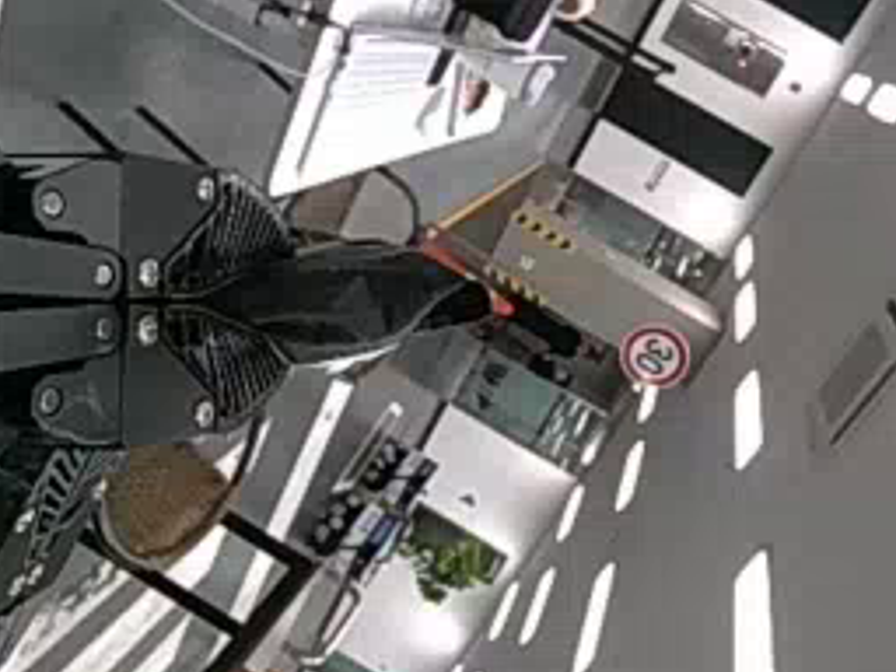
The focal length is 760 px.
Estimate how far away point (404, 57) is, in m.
1.261
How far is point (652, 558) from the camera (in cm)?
582.8
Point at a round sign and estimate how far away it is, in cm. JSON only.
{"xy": [656, 348], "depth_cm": 527.6}
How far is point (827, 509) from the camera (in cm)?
361.4
